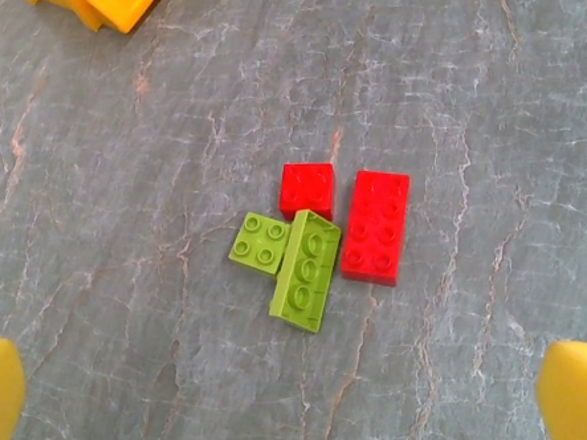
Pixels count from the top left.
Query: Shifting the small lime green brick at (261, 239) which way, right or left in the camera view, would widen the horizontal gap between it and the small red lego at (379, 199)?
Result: left
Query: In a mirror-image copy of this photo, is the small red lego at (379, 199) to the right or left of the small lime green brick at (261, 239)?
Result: left
